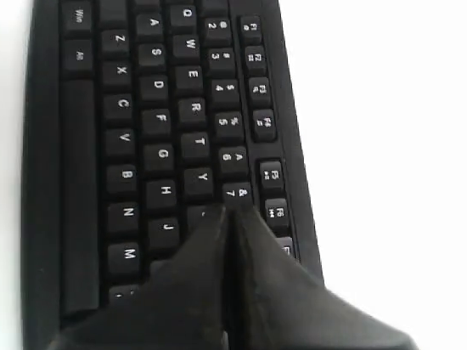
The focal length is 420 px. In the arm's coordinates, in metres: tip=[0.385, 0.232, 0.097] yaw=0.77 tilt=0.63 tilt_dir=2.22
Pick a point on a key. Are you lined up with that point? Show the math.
Key: pixel (164, 233)
Going straight down, the gripper lands at: (206, 254)
Gap right in the picture ≈ -0.023 m
Gap up in the picture ≈ 0.010 m
Picture right, in the arm's axes = (cos(yaw), sin(yaw)) = (cos(0.77), sin(0.77)) = (0.718, 0.696)
Picture up, in the arm's axes = (-sin(yaw), cos(yaw)) = (-0.696, 0.718)
Move = gap right × picture right + gap up × picture up = -0.023 × (0.718, 0.696) + 0.010 × (-0.696, 0.718) = (-0.023, -0.009) m
New position = tip + move = (0.385, 0.232) + (-0.023, -0.009) = (0.362, 0.223) m
Distance to move = √((-0.023)² + (-0.009)²) = 0.025 m
Lined up (within 0.02 m)? 0.025 ≥ 0.02, so no
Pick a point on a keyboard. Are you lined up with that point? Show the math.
Keyboard: pixel (160, 113)
Going straight down, the gripper lands at: (206, 254)
Gap right in the picture ≈ -0.028 m
Gap up in the picture ≈ 0.072 m
Picture right, in the arm's axes = (cos(yaw), sin(yaw)) = (cos(0.77), sin(0.77)) = (0.718, 0.696)
Picture up, in the arm's axes = (-sin(yaw), cos(yaw)) = (-0.696, 0.718)
Move = gap right × picture right + gap up × picture up = -0.028 × (0.718, 0.696) + 0.072 × (-0.696, 0.718) = (-0.070, 0.032) m
New position = tip + move = (0.385, 0.232) + (-0.070, 0.032) = (0.315, 0.264) m
Distance to move = √((-0.070)² + 0.032²) = 0.077 m
Lined up (within 0.02 m)? 0.077 ≥ 0.02, so no
